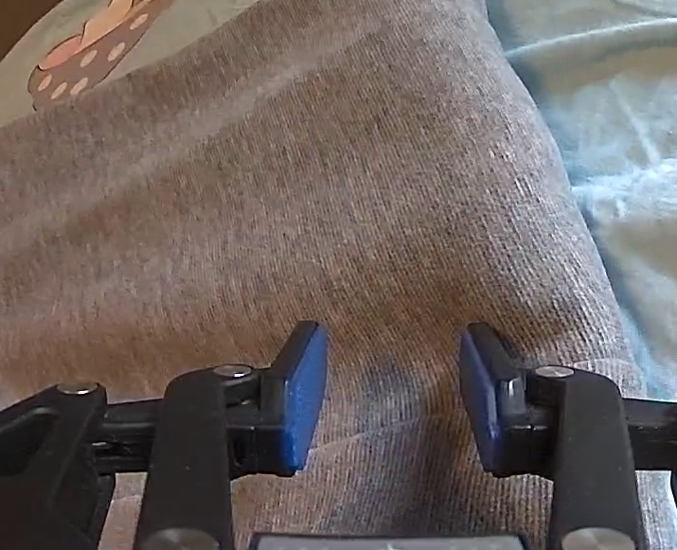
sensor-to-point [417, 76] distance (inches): 7.5
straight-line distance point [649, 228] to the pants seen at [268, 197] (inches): 4.1
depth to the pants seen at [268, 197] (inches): 7.9
